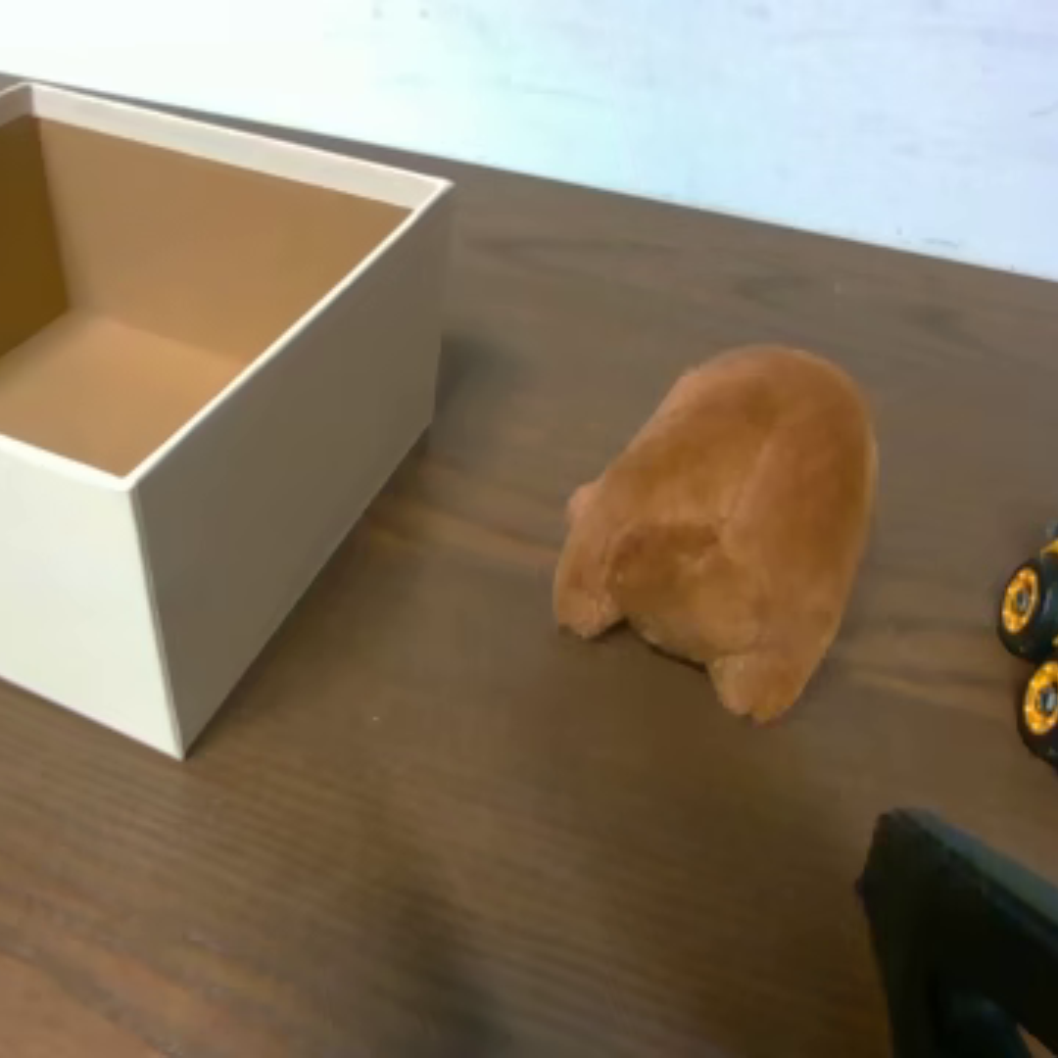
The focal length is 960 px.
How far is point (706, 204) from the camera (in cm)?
57.1
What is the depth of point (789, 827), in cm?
26.7
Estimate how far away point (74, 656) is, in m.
0.257
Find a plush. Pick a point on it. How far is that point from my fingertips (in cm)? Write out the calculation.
Where the fingertips would meet: pixel (406, 875), depth ≈ 9.5 cm
Plush: pixel (715, 545), depth ≈ 26.5 cm
Forward = object depth − fingertip depth = 26.5 − 9.5 = 17.0 cm
Right of the fingertips ≈ 8.6 cm
Down from the fingertips ≈ -2.9 cm
Straight-line distance = √(forward² + right² + down²) = √(17.0² + 8.6² + (-2.9)²) = 19.3 cm
